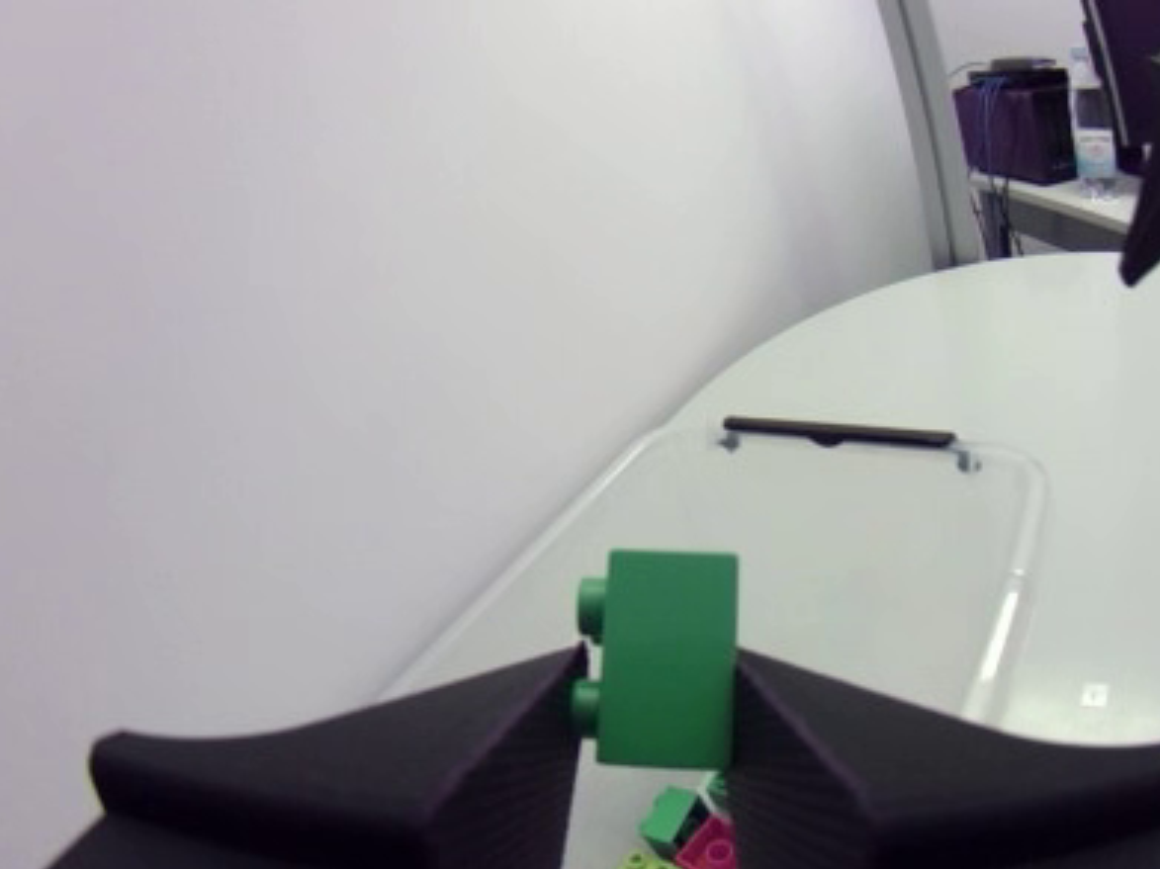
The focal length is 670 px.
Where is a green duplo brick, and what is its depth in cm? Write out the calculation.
Position in the image: (671, 653)
Endpoints: (648, 765), (661, 549)
Span in pixels = sqrt((661 - 648)^2 + (765 - 549)^2) = 216 px
Actual span: about 3.1 cm
Depth = focal length * actual span / span in pixels = 670 * 3.1 / 216 = 9.6 cm
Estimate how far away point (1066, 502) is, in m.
0.429
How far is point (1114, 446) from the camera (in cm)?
45.5
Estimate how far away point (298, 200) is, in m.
0.404
